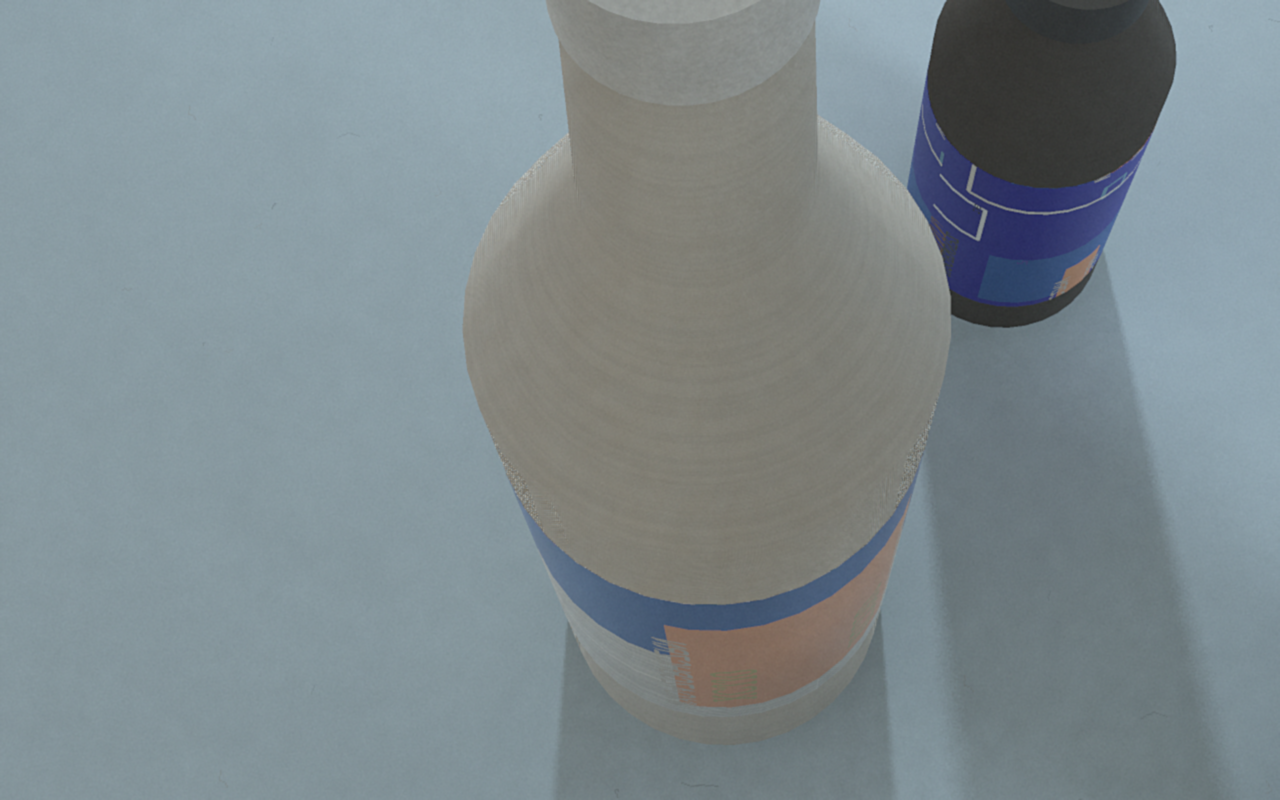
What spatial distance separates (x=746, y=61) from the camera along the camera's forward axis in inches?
7.84

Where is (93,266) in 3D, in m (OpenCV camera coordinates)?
(-0.145, -0.035, 0.516)

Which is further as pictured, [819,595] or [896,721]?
[896,721]

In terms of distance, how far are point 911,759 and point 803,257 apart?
0.237m

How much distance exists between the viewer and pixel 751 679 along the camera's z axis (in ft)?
1.278

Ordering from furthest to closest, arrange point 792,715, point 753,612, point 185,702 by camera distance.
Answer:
point 185,702 > point 792,715 > point 753,612

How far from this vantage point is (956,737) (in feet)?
1.520

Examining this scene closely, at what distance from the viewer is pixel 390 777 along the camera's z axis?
0.468 meters

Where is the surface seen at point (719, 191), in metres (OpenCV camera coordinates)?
(0.009, -0.024, 0.226)

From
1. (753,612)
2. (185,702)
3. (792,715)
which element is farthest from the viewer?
(185,702)

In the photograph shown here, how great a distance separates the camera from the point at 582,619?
1.268 ft

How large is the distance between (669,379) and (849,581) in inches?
3.72

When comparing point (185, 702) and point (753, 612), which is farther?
point (185, 702)

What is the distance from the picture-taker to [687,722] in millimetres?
441

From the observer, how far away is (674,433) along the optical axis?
0.889 feet

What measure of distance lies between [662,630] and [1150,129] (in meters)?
0.157

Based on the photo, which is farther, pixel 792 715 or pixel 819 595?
pixel 792 715

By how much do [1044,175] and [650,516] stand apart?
0.164m

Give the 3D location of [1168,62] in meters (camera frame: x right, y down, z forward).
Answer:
(0.110, -0.070, 0.405)

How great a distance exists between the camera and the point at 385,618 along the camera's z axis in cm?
48.1

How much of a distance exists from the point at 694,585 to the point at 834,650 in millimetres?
96

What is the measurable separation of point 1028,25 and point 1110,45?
1.8cm

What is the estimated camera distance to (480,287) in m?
0.296
